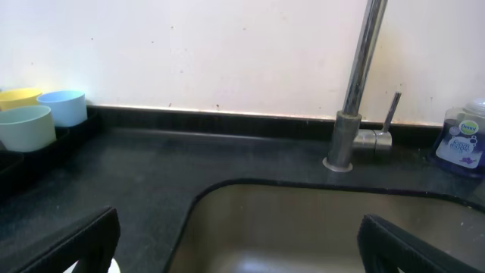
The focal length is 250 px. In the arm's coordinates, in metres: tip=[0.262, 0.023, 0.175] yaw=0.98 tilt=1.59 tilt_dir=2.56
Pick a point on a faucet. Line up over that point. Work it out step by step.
Faucet: at (362, 83)
Where the gripper would land: below the image
Error right in the image ≈ 0.165 m
Error up in the image ≈ 0.275 m
Image right, in the arm's axes = (cos(yaw), sin(yaw)) = (cos(0.98), sin(0.98)) = (0.557, 0.830)
Image up, in the arm's axes = (-sin(yaw), cos(yaw)) = (-0.830, 0.557)
Move = error right × image right + error up × image up = 0.165 × (0.557, 0.830) + 0.275 × (-0.830, 0.557) = (-0.136, 0.290) m
New position = tip + move = (0.262, 0.023) + (-0.136, 0.290) = (0.126, 0.313) m
Length of the move = √((-0.136)² + 0.290²) = 0.320 m
Lined up to begin with (within 0.02 m)? 0.320 ≥ 0.02, so no
